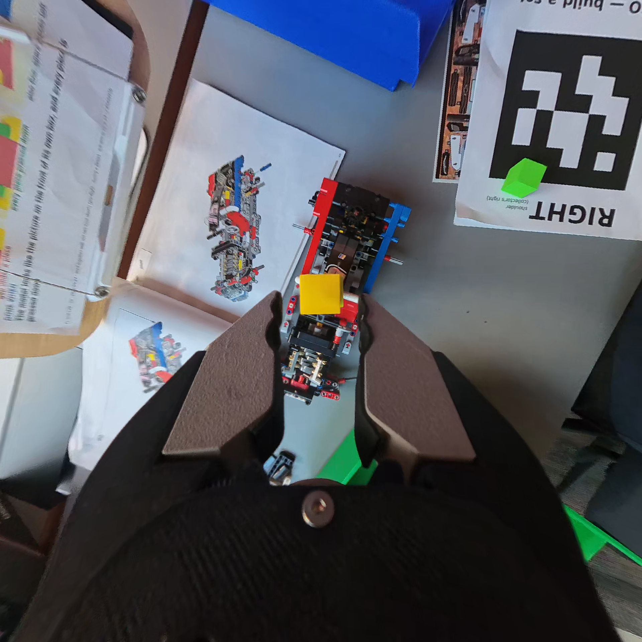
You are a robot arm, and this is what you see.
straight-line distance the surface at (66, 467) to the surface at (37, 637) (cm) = 51.6
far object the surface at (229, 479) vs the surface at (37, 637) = surface at (229, 479)
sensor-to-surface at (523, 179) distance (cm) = 28.5
